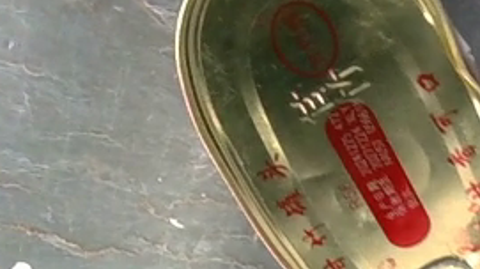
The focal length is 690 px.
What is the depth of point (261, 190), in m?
0.188
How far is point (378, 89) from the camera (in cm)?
17.7
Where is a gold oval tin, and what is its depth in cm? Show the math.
Position in the image: (355, 138)
Edges: (244, 208), (473, 74)
Size in the image = √((473 - 244)² + (208 - 74)²) = 265 px
True size ≈ 6.9 cm
Depth = focal length × true size / size in the image = 690 × 6.9 / 265 = 18.0 cm
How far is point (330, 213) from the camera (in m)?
0.195
